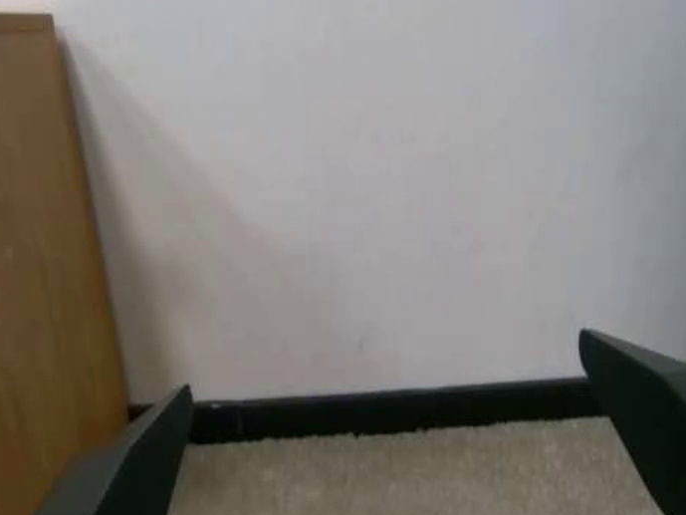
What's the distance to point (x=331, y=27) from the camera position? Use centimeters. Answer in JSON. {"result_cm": 55.9}
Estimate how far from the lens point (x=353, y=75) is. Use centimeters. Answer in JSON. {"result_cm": 57.2}
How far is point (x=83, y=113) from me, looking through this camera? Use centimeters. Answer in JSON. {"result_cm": 58.1}
